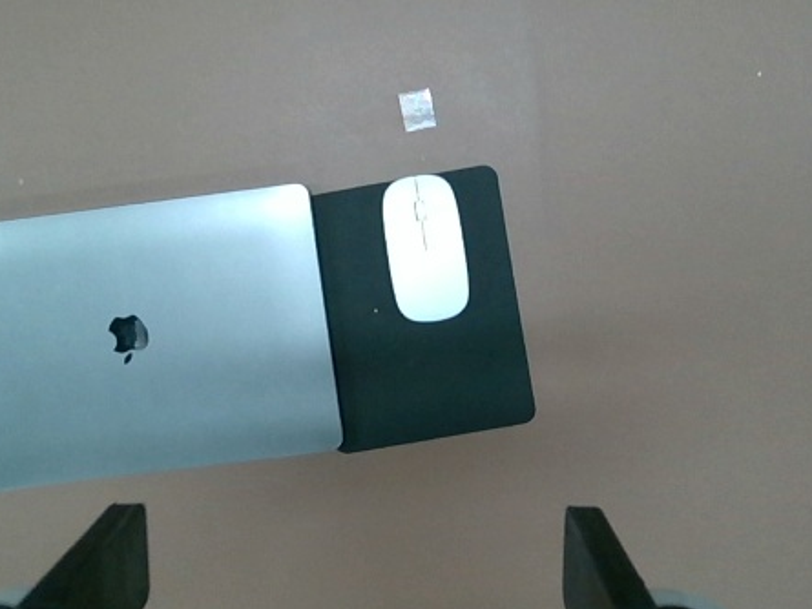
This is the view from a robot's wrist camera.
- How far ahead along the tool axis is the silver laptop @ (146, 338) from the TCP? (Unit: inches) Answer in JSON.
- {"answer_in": 15.0}
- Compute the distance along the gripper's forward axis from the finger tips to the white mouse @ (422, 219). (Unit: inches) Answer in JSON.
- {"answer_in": 15.4}
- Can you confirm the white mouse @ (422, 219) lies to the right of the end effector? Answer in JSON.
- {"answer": true}
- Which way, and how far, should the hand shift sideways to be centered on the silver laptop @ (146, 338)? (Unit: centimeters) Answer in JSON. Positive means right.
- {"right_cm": -18.8}
